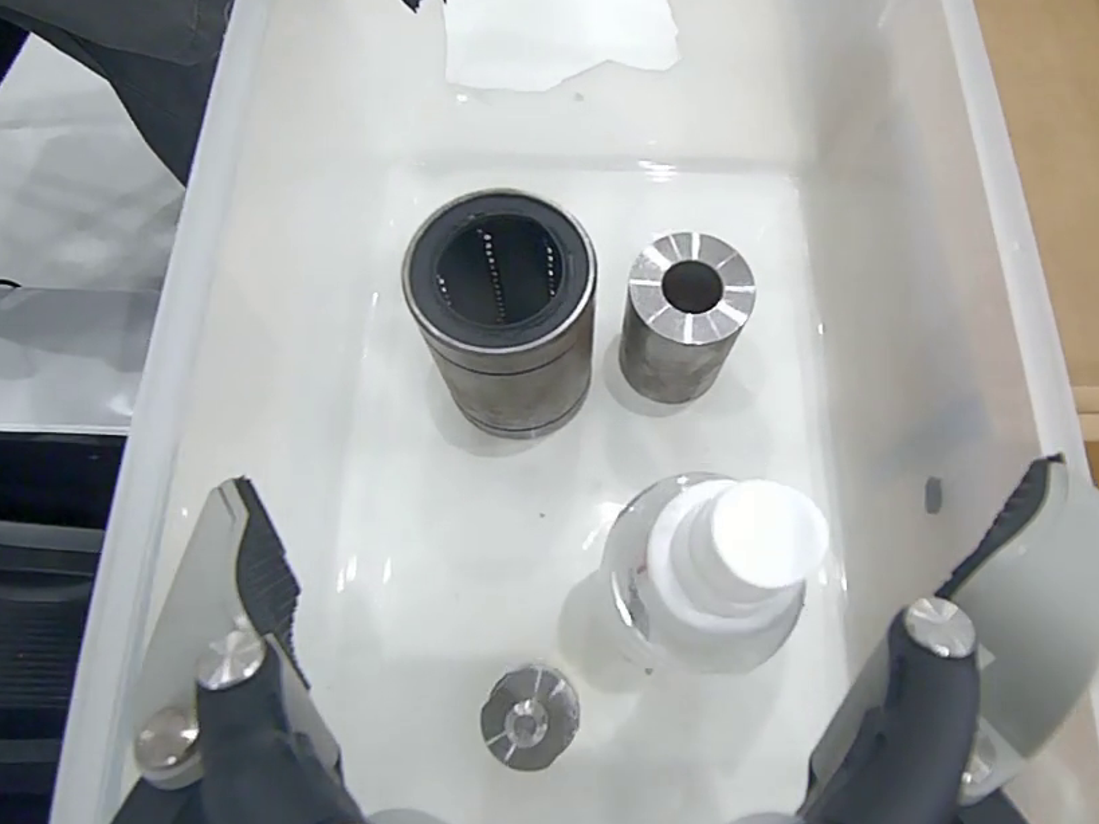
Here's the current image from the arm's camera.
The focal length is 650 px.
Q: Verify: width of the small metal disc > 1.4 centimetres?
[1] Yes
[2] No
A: [1]
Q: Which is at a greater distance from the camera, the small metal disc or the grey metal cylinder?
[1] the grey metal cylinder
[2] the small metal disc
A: [1]
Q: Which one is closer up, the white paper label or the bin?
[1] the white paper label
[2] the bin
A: [2]
